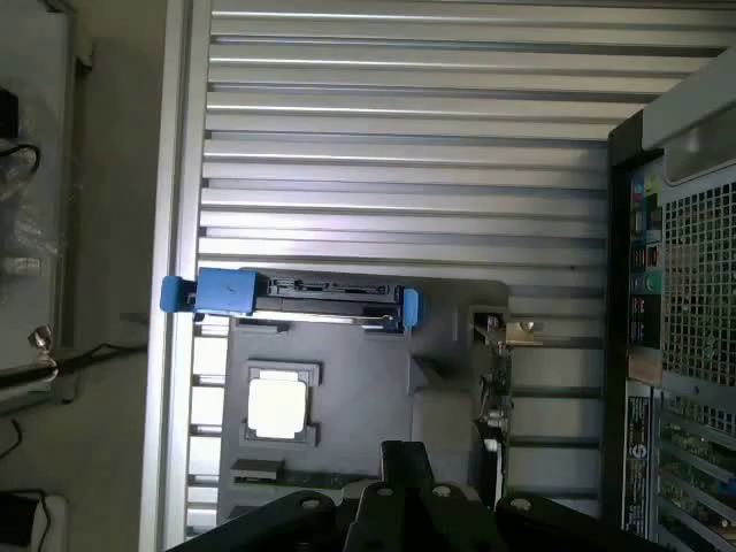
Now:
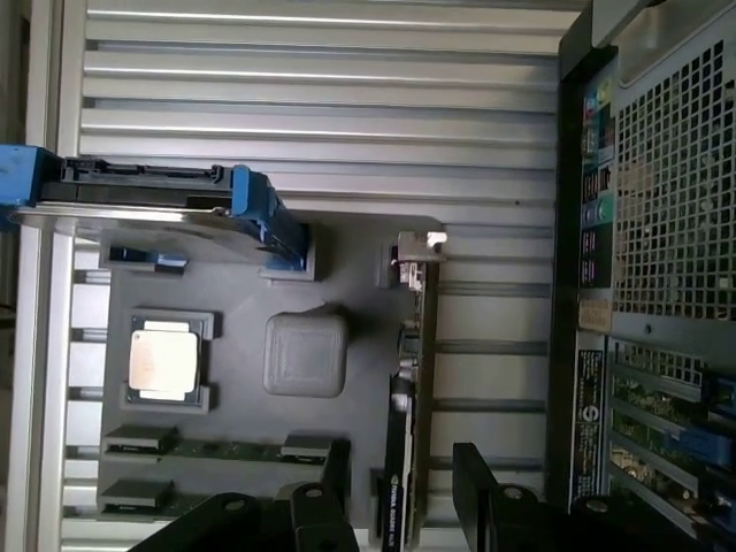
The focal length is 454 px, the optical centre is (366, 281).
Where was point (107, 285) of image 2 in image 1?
[222, 338]
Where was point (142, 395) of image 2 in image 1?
[258, 433]
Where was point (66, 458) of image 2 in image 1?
[188, 485]
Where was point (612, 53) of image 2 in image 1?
[659, 153]
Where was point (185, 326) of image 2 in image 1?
[295, 375]
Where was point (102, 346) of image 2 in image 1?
[220, 391]
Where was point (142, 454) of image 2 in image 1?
[260, 484]
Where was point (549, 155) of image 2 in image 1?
[599, 227]
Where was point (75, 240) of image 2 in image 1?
hidden
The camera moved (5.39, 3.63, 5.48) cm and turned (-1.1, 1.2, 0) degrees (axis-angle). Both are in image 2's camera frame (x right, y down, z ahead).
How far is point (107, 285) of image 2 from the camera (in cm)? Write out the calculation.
Same point in image 1: (222, 338)
Lens distortion: small
Corrected for the turn = (222, 338) rotated by (1.1, -1.2, 0) degrees = (212, 330)
Parallax in x = 212 - 107 = 105 px
Pixels from centre = 212 - 366 = -154 px
Depth = (focal length * move right - pixels from centre * move ahead) / parallax = (454 * 5.39 - (-154) * 5.48) / 105 = (2447.06 - (-843.92)) / 105 = 3290.98 / 105 = 31.3 cm
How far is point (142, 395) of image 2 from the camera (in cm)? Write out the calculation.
Same point in image 1: (258, 433)
Lens distortion: small
Corrected for the turn = (258, 433) rotated by (1.1, -1.2, 0) degrees = (249, 424)
Parallax in x = 249 - 142 = 107 px
Pixels from centre = 249 - 366 = -117 px
Depth = (focal length * move right - pixels from centre * move ahead) / parallax = (454 * 5.39 - (-117) * 5.48) / 107 = (2447.06 - (-641.16)) / 107 = 3088.22 / 107 = 28.9 cm
